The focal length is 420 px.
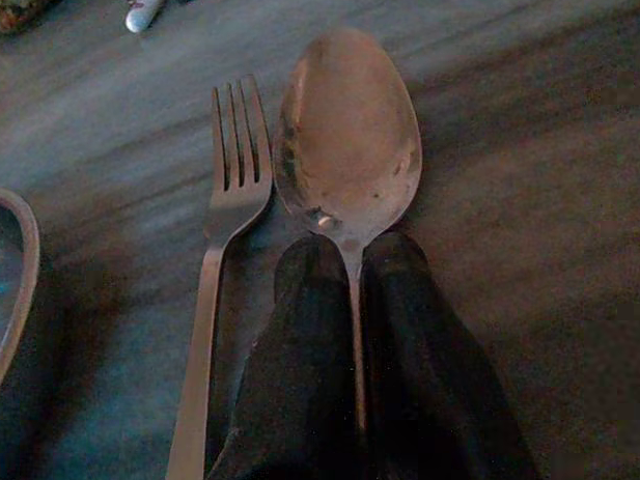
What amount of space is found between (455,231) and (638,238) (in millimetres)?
38

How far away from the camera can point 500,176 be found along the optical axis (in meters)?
0.109

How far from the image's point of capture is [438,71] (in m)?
0.134

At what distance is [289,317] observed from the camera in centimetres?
6.9

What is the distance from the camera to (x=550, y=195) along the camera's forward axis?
102 mm

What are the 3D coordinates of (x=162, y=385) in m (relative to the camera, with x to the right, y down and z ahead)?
(-0.041, 0.038, 0.110)

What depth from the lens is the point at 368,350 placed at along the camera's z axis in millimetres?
81

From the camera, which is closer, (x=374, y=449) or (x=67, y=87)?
(x=374, y=449)

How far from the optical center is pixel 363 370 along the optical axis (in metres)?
0.082

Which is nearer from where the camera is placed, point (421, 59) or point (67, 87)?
point (421, 59)

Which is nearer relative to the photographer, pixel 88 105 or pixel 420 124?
pixel 420 124

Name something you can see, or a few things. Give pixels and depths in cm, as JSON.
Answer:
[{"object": "spoon", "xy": [348, 144], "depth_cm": 12.5}, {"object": "fork", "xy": [221, 248], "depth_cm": 12.0}]

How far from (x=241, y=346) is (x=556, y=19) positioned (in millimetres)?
136

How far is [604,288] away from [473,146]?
0.049m

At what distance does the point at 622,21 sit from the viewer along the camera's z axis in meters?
0.119

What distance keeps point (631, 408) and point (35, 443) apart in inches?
5.58

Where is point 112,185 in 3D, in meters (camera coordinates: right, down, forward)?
(-0.086, -0.023, 0.172)

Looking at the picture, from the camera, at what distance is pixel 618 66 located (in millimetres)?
113
